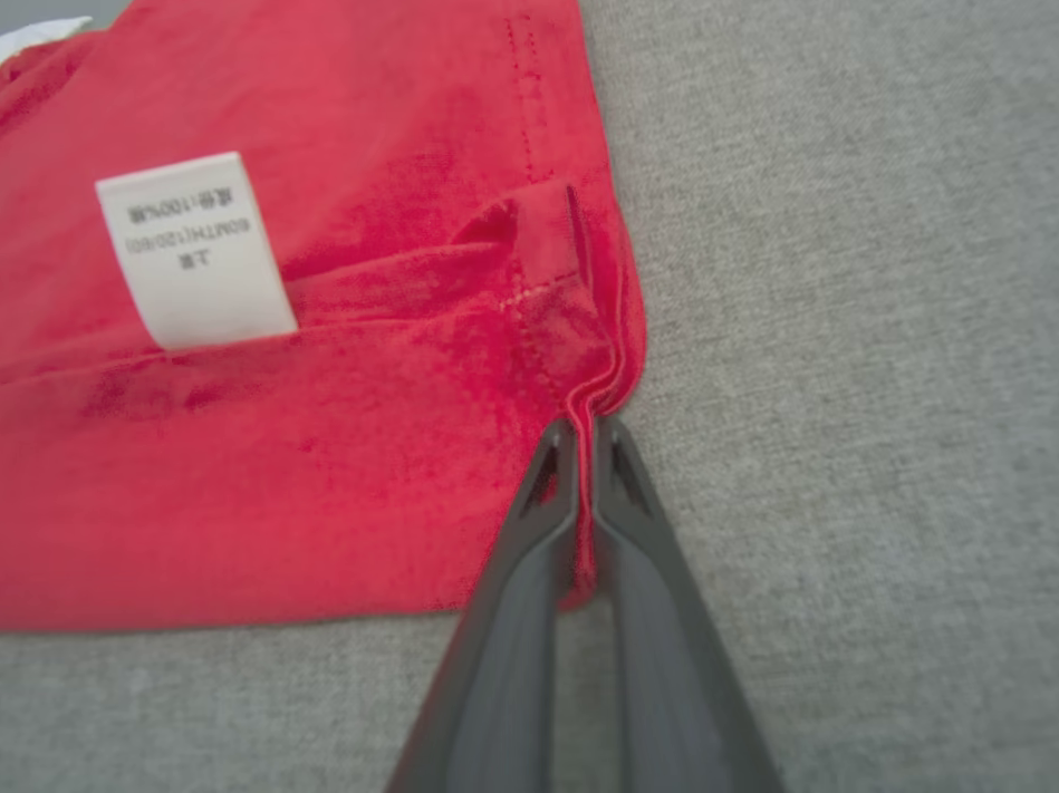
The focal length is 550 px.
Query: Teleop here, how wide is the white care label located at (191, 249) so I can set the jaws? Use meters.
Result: 0.026 m.
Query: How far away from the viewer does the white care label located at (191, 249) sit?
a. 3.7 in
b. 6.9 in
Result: a
